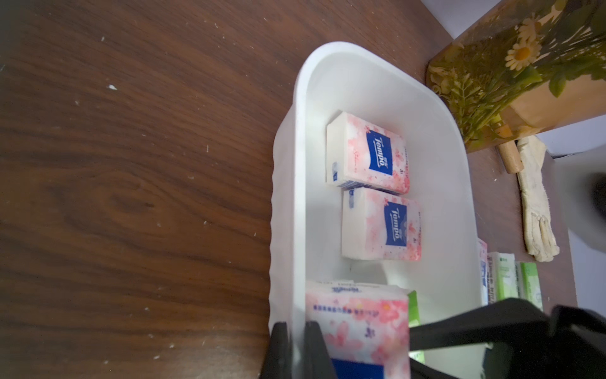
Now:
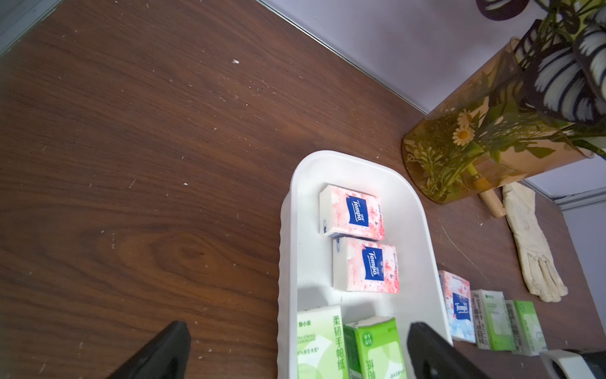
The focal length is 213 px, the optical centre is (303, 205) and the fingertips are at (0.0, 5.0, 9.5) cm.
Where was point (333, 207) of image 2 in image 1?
[349, 144]
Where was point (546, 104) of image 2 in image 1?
out of view
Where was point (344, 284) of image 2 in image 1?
[360, 250]
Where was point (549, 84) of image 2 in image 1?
out of view
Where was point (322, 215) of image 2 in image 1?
[331, 157]
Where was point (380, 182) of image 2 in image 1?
[413, 112]
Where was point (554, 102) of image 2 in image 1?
out of view
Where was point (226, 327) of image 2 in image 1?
[196, 311]
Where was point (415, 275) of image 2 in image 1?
[441, 240]
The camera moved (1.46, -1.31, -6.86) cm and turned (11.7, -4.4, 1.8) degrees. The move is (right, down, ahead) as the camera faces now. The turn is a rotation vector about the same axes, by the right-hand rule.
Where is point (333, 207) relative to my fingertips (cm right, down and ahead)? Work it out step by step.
In image 1: (349, 144)
Lens distortion: small
With the camera's turn undone = (349, 144) rotated by (-11.7, 4.4, -1.8) degrees = (363, 187)
Shift in x = 363 - 333 = 30 px
Pixels from centre = 363 - 303 = 60 px
Depth = (focal length * move right - pixels from centre * move ahead) / shift = (213 * 1.46 - 60 * (-6.86)) / 30 = (310.98 - (-411.6)) / 30 = 722.58 / 30 = 24.1 cm
Right of the camera = (x - centre x) * depth / focal length = (333 - 303) * 24.1 / 213 = 3.4 cm
Down from the camera = (y - centre y) * depth / focal length = (207 - 205) * 24.1 / 213 = 0.2 cm
From the fingertips = (right, down, depth) - fingertips = (3.4, 0.2, 24.1) - (0.0, 5.0, 9.5) = (3.4, -4.8, 14.6) cm
Between the fingers? no
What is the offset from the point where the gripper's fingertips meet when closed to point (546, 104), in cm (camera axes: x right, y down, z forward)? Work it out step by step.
In image 1: out of view, so can't triangulate
Depth by eye: about 18.0 cm
Right of the camera: about 20.5 cm
Down from the camera: about -8.1 cm
From the fingertips = (right, down, depth) - fingertips = (20.5, -8.1, 18.0) - (0.0, 5.0, 9.5) = (20.5, -13.1, 8.5) cm
Between the fingers? no
